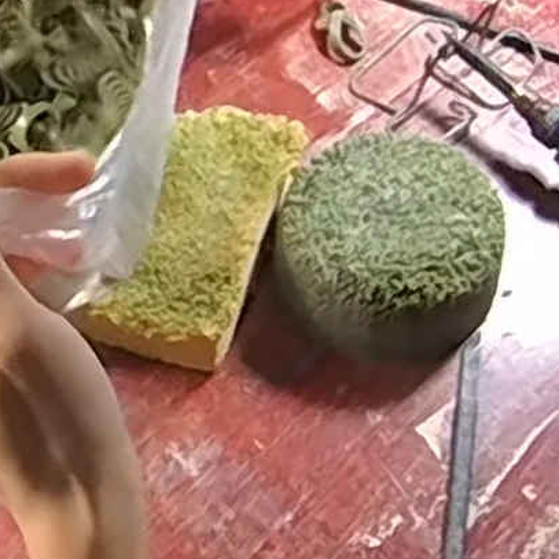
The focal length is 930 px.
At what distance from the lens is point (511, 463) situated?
427 millimetres

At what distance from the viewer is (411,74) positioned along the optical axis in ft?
1.801

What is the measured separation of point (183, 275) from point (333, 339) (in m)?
0.082

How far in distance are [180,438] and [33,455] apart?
0.180m

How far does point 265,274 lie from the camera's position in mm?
467

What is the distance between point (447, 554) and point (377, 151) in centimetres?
19.2

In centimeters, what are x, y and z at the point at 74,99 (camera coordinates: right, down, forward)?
(-8.9, -7.8, 41.2)

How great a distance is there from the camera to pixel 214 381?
1.450 feet

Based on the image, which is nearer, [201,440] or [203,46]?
[201,440]

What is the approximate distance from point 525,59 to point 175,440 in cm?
30.3

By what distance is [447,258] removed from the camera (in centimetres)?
43.2

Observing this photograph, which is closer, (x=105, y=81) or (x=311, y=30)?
(x=105, y=81)

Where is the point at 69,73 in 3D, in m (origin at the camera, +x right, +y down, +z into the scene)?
(-0.091, -0.088, 0.409)

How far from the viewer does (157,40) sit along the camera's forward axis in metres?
0.330

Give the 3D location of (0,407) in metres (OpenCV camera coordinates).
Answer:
(-0.075, 0.034, 0.245)

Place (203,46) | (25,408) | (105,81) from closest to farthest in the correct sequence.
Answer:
1. (25,408)
2. (105,81)
3. (203,46)

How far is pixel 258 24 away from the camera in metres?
0.572

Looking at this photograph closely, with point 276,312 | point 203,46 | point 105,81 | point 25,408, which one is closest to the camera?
point 25,408

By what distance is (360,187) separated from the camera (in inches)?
17.79

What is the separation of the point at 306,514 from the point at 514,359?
5.07 inches

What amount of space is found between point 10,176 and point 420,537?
0.785ft

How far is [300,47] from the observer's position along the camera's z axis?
0.561 metres

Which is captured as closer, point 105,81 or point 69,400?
point 69,400
